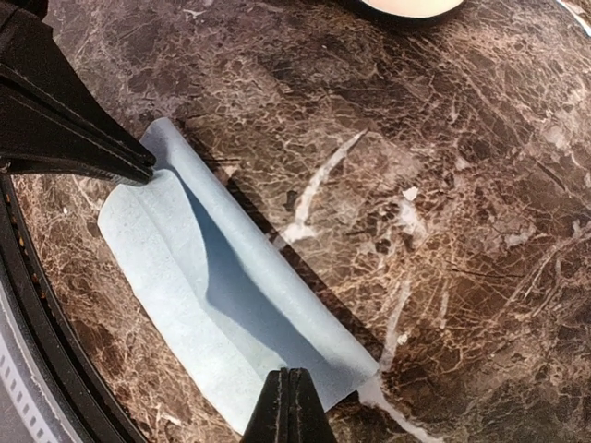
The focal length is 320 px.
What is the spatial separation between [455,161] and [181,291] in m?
0.126

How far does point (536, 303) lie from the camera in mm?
96

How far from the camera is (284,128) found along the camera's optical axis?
0.424ft

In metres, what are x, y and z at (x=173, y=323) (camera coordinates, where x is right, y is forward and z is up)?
(-0.051, 0.131, -0.045)

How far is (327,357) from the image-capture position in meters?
0.109

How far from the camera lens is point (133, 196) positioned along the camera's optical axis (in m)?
0.143

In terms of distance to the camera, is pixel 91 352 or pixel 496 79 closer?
pixel 496 79

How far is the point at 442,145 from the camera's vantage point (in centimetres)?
11.3

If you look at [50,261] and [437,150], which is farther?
[50,261]

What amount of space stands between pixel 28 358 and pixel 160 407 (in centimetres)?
11.9

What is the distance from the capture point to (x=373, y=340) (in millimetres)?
111

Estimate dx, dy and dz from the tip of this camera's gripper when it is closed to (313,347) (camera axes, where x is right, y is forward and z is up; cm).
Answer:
(1.0, 1.7, 0.5)

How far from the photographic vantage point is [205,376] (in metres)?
0.124

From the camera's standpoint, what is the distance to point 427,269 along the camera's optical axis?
4.31 inches

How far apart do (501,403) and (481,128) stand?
11.4cm

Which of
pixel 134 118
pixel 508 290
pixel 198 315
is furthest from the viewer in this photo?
pixel 134 118

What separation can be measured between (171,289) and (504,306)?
14.0cm

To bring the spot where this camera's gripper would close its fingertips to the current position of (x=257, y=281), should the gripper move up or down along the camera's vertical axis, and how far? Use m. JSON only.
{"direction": "up", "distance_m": 0.029}

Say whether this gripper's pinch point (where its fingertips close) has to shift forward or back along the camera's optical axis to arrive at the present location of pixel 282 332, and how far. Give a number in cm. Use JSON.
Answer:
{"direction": "forward", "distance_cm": 2.2}

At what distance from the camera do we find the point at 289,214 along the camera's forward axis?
0.124 metres

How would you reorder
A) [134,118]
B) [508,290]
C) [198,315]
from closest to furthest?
[508,290] → [198,315] → [134,118]

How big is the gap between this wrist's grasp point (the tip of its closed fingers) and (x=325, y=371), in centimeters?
2.1

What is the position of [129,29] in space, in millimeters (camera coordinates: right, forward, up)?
(-103, 164, 126)

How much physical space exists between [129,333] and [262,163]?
0.105 meters

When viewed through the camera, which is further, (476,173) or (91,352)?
(91,352)

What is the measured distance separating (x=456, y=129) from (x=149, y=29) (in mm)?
181

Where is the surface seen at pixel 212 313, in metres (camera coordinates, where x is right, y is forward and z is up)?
(-0.031, 0.125, -0.038)
